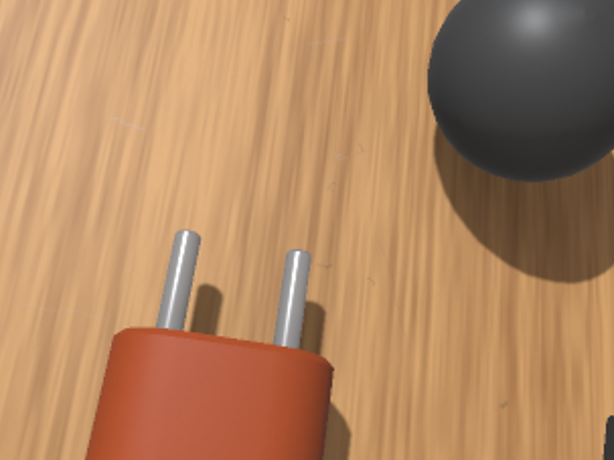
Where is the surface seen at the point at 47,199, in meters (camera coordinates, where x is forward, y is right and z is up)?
(0.130, -0.047, 0.006)

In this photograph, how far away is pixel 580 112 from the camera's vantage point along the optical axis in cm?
11.3

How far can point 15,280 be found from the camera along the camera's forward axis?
125 mm

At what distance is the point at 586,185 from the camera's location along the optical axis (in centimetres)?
14.8

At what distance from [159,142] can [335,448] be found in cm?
6.6

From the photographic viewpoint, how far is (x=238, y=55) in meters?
0.145

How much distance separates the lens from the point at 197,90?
141 millimetres

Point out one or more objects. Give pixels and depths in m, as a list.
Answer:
- charger (207, 436): 0.099 m
- ball (538, 71): 0.112 m

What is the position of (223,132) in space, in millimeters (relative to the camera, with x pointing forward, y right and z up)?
(139, -16, 19)

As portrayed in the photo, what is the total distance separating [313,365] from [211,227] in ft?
0.127

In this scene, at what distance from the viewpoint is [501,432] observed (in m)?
0.129

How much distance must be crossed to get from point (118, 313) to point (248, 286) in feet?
0.076

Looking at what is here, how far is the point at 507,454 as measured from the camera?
0.420ft

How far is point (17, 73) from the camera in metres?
0.136
